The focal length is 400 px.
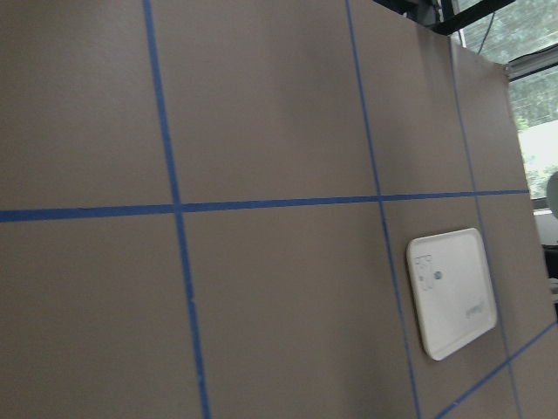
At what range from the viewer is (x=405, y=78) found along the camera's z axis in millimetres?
842

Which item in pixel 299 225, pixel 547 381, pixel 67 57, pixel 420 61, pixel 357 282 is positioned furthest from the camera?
pixel 547 381

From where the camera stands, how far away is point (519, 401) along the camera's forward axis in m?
0.956

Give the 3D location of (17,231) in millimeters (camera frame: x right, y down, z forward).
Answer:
(-230, 18, 355)

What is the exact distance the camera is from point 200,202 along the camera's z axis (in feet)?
1.575

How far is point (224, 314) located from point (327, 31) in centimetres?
50.0

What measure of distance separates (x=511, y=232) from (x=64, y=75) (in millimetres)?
1099

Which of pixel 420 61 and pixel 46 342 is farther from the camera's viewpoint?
pixel 420 61

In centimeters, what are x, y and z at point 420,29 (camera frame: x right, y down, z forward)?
(32.2, -41.3, 91.9)

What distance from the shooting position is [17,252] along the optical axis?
353mm

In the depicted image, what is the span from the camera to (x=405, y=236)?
0.754 m

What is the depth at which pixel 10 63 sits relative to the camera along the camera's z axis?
370mm

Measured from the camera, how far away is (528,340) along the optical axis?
1.052 metres

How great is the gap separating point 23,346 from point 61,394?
0.055 meters

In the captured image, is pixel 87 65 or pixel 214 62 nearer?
pixel 87 65

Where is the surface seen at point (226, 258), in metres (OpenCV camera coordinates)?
(-0.064, 0.058, 0.492)

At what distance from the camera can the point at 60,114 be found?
0.392m

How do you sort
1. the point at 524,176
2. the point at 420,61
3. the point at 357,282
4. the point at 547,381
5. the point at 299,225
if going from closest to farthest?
the point at 299,225
the point at 357,282
the point at 420,61
the point at 547,381
the point at 524,176

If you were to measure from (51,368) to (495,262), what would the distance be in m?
0.973

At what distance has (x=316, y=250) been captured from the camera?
595 millimetres

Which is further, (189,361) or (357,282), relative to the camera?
(357,282)

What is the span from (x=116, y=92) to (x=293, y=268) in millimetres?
311

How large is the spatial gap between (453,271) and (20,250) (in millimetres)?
773
